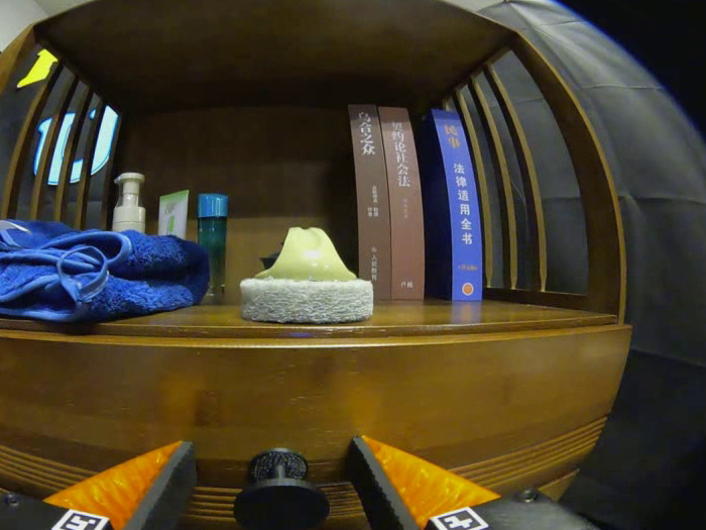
- From this vantage point, how far off is the drawer knob at (281, 495)?
A) 9 cm B) 16 cm
- A
- So how far away from us is the spot at (160, 413) in this picture?
A) 19 cm B) 11 cm
- B
- Estimate the camera's range to the spot at (18, 314).
A) 5 cm B) 10 cm C) 3 cm
- B
- Guess how far the spot at (66, 247) is from the lens.
A) 15 cm B) 8 cm
- A
- Tell me the distance from the viewpoint to the spot at (145, 520).
A) 2 cm B) 10 cm C) 20 cm D) 5 cm
- D
